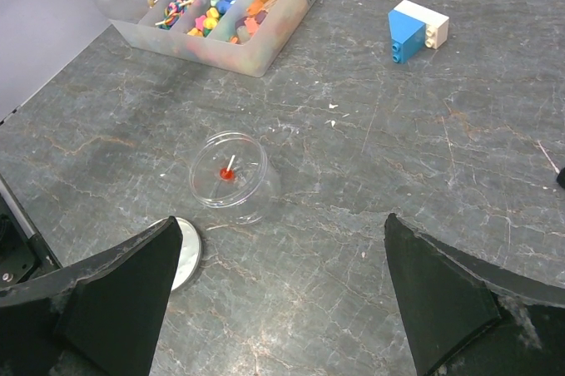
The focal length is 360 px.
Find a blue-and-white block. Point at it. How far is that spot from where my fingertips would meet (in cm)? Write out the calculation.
Where the fingertips would meet: pixel (281, 224), depth ≈ 15.0 cm
Blue-and-white block: pixel (408, 28), depth ≈ 40.6 cm
Forward = object depth - fingertip depth = 40.6 - 15.0 = 25.6 cm
Right of the fingertips ≈ 14.1 cm
Down from the fingertips ≈ -19.3 cm
Distance = √(forward² + right² + down²) = √(25.6² + 14.1² + (-19.3)²) = 35.0 cm
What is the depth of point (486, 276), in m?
0.085
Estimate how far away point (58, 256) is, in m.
0.441
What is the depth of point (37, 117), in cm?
59.5
